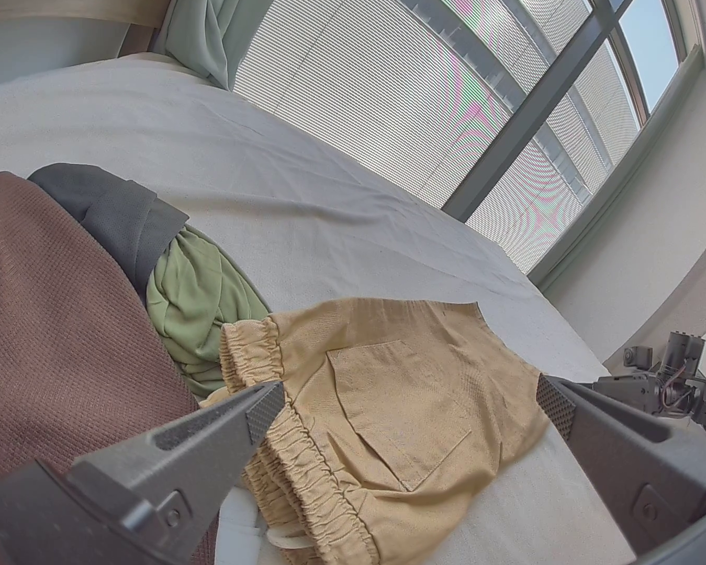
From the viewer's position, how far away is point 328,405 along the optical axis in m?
0.192

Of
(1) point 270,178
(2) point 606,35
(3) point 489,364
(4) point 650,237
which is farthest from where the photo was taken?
(4) point 650,237

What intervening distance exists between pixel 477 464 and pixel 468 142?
4.739ft

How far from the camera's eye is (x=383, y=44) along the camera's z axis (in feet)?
2.747

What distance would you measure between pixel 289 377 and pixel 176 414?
7.3cm

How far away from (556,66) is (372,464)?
1.809 metres

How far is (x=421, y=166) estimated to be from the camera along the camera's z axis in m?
1.274

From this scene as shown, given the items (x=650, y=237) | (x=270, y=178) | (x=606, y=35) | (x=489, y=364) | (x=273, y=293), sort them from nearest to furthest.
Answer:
(x=273, y=293) < (x=489, y=364) < (x=270, y=178) < (x=606, y=35) < (x=650, y=237)

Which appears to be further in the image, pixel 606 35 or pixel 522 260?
pixel 522 260

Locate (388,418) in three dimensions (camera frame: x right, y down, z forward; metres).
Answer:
(0.026, 0.114, 0.216)

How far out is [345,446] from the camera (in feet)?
0.531

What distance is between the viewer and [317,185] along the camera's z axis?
57.4cm

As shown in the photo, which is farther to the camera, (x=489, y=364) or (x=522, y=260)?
(x=522, y=260)

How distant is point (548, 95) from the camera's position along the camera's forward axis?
0.969 m

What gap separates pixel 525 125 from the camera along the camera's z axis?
1.087 metres

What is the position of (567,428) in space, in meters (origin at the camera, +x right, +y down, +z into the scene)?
(0.063, 0.048, 0.063)

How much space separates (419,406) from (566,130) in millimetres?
1814

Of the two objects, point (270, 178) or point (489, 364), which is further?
point (270, 178)

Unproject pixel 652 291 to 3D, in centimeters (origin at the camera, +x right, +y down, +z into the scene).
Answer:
(199.0, 14.1, 115.1)

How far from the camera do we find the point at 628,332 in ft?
4.175

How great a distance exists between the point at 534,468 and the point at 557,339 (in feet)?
2.038

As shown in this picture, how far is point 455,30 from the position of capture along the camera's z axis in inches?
32.30

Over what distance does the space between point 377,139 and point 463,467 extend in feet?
4.076
